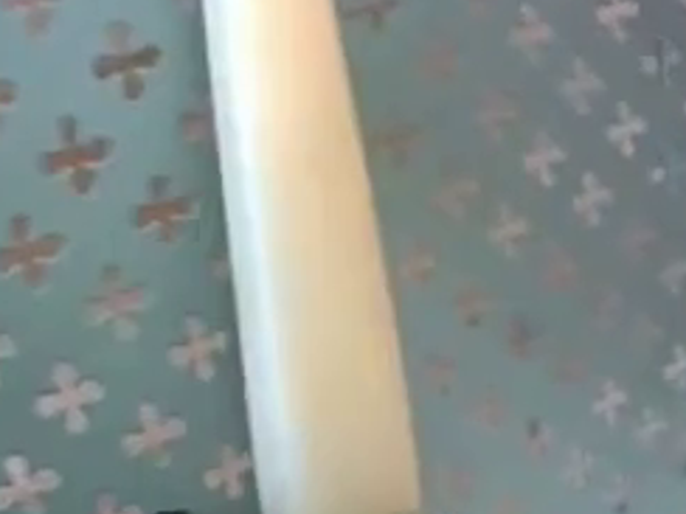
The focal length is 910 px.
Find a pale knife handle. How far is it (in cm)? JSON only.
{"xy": [293, 304], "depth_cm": 9.5}
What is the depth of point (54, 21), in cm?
8.5
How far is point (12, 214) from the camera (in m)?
0.09
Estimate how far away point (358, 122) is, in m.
0.10
